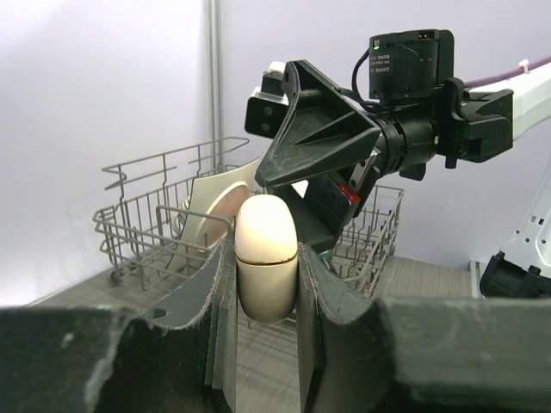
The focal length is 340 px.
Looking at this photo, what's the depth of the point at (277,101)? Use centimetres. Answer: About 31.3 cm.
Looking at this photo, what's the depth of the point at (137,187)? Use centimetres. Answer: About 78.0 cm.
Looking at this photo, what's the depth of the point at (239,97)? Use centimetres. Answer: About 95.9 cm.
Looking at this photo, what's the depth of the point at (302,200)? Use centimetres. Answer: About 29.5 cm.
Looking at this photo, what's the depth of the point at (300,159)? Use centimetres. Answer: About 19.7 cm.
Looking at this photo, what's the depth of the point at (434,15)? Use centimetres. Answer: About 69.6 cm.
